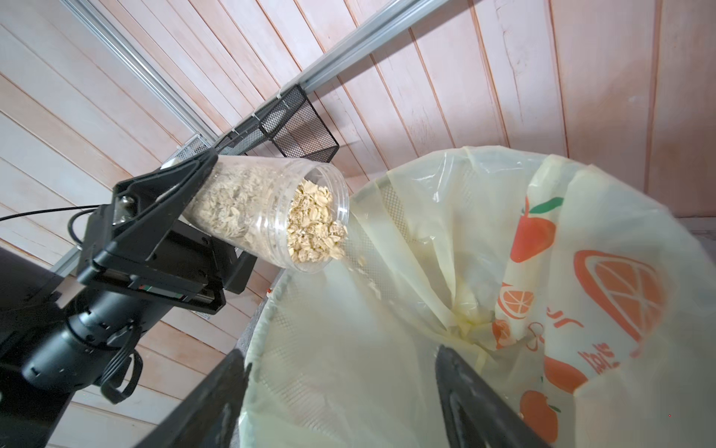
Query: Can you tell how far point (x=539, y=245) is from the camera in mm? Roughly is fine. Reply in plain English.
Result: Estimated at 183 millimeters.
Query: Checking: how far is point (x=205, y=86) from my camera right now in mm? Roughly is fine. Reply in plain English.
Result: Around 602 millimeters.
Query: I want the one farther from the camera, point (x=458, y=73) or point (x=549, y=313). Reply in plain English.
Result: Point (x=458, y=73), it's more distant.
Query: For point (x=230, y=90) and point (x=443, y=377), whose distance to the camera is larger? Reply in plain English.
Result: Point (x=230, y=90).
